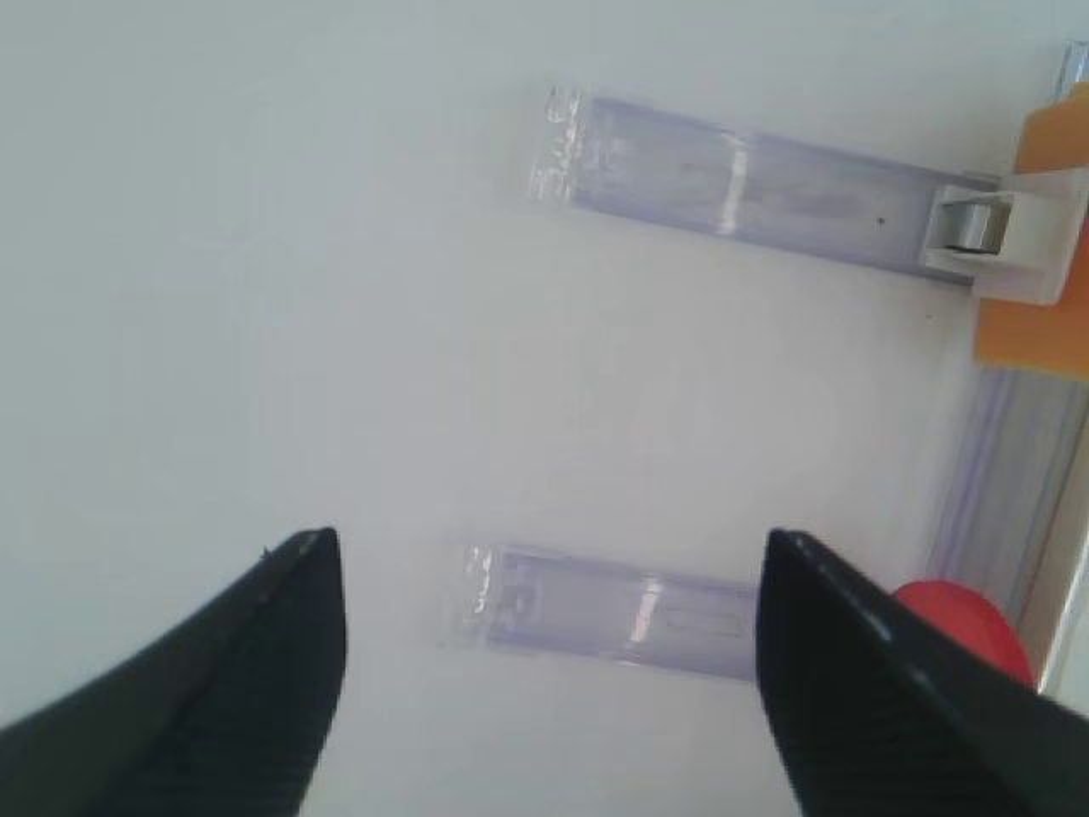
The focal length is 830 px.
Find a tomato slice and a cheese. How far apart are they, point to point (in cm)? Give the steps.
Tomato slice: at (979, 632), depth ≈ 23.9 cm
Cheese: at (1055, 223), depth ≈ 23.5 cm
Difference across the image ≈ 11.7 cm
Depth difference = 23.9 - 23.5 = 0.4 cm
Total distance = √(difference across the image² + depth difference²) = √(11.7² + 0.4²) = 11.7 cm
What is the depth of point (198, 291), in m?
0.268
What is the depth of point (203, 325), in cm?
26.9
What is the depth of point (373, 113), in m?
0.265
